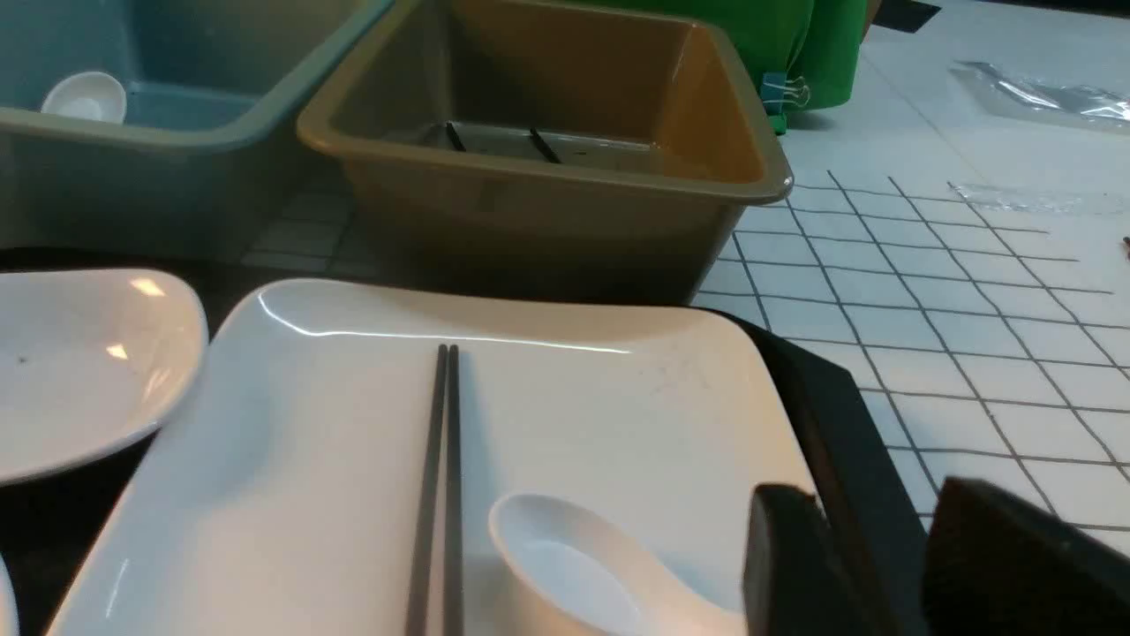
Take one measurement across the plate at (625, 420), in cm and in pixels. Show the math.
Real size ≈ 24.8 cm
Edges: (145, 458), (802, 458)
Size in pixels = 802 - 145 = 657 px
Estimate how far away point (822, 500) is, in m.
0.307
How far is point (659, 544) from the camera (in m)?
0.297
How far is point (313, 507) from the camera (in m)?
0.294
